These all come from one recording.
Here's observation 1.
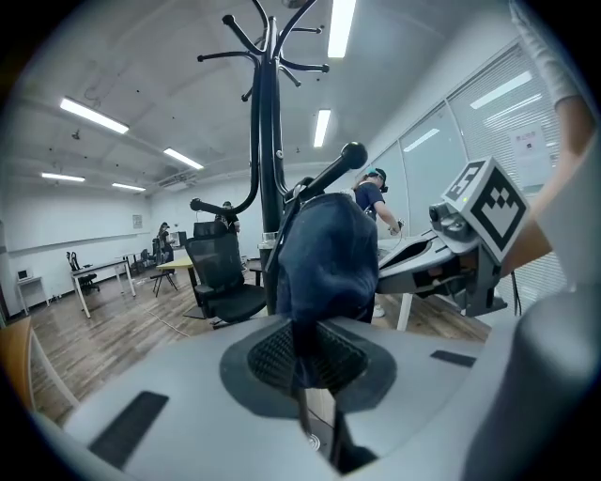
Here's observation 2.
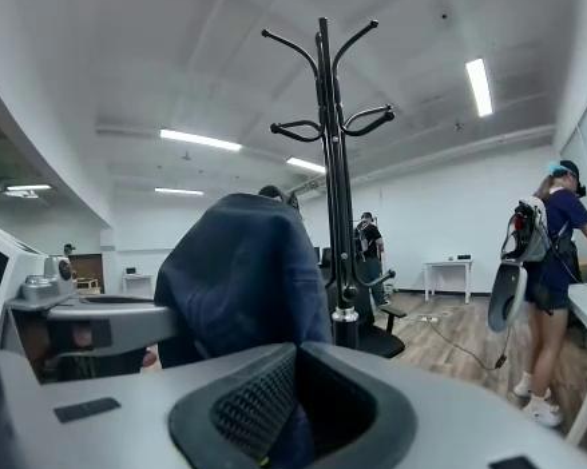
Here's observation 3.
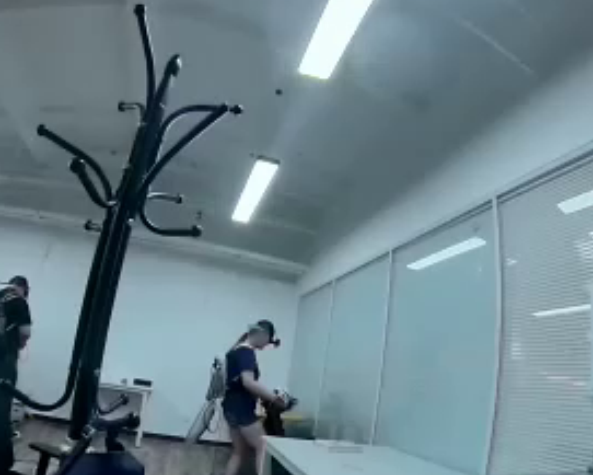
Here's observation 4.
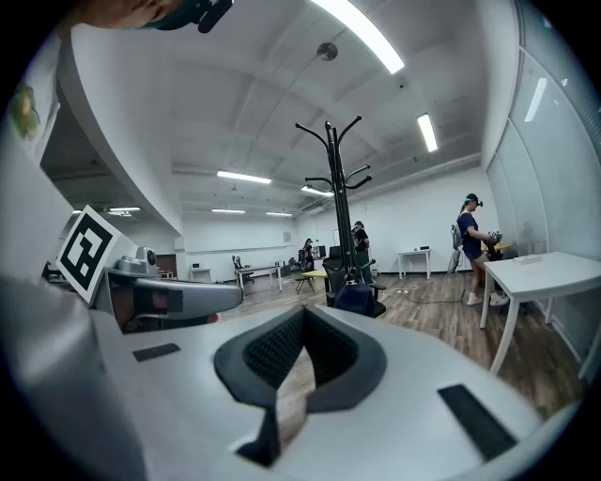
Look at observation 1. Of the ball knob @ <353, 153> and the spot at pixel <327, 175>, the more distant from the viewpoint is the spot at pixel <327, 175>.
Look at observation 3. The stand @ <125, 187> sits 0.51m from the camera.
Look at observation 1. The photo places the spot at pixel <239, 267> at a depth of 1.44m.
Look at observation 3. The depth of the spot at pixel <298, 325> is 4.49m.
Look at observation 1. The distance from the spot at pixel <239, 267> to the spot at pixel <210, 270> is 0.32m.
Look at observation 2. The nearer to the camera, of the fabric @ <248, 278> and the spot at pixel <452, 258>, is the fabric @ <248, 278>.
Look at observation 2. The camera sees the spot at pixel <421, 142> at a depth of 3.44m.
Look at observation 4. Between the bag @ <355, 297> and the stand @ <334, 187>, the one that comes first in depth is the bag.
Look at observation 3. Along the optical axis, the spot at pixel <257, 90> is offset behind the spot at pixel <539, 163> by 1.34m.
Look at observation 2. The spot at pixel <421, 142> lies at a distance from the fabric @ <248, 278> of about 4.62m.
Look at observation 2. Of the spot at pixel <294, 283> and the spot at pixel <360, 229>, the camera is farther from the spot at pixel <360, 229>.
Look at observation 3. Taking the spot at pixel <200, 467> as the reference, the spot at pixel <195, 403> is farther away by 1.05m.
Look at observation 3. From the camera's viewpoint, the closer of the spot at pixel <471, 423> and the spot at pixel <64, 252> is the spot at pixel <471, 423>.
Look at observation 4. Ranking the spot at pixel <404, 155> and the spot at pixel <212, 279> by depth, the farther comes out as the spot at pixel <212, 279>.
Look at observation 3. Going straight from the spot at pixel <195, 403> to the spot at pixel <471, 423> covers 3.56m.
